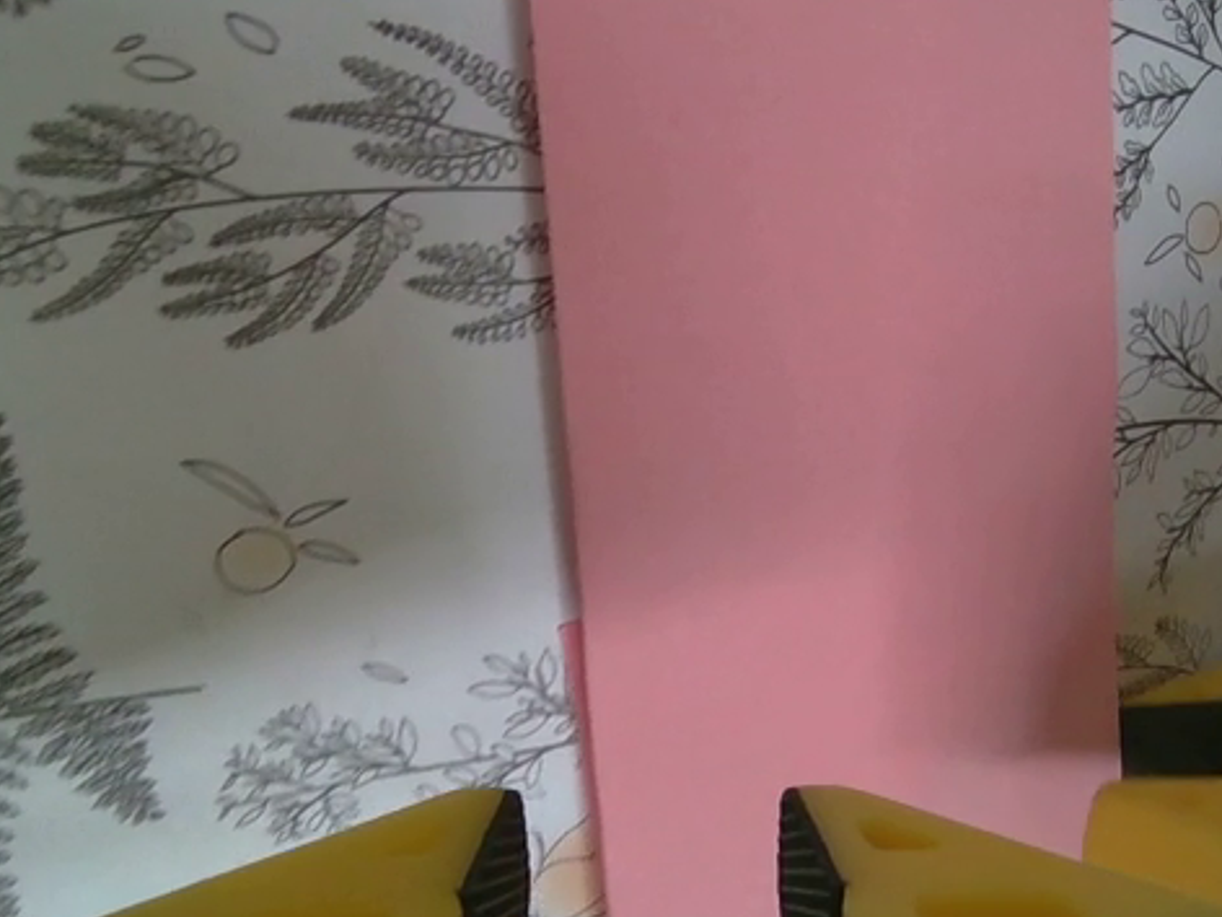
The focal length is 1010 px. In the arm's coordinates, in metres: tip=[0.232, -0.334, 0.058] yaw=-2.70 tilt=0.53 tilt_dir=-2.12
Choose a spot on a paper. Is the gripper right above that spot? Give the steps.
Paper: pixel (834, 356)
Where the gripper would land: (505, 674)
Error right in the image ≈ 0.050 m
Error up in the image ≈ 0.040 m
Image right, in the arm's axes = (cos(yaw), sin(yaw)) = (cos(-2.70), sin(-2.70)) = (-0.904, -0.427)
Image up, in the arm's axes = (-sin(yaw), cos(yaw)) = (0.427, -0.904)
Move = error right · image right + error up · image up = 0.050 · (-0.904, -0.427) + 0.040 · (0.427, -0.904) = (-0.028, -0.058) m
Target = tip + move = (0.232, -0.334) + (-0.028, -0.058) = (0.204, -0.392) m
Length of the move = √((-0.028)² + (-0.058)²) = 0.064 m
Lined up (within 0.02 m)? 0.064 ≥ 0.02, so no
